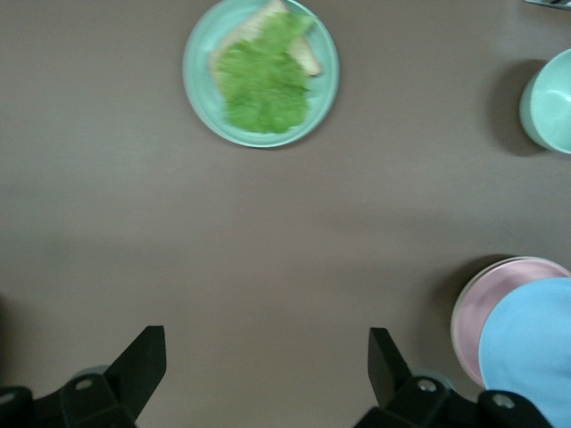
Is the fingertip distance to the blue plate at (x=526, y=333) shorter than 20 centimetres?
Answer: nope
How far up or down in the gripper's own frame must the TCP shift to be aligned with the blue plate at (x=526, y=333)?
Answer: down: 11.4 centimetres
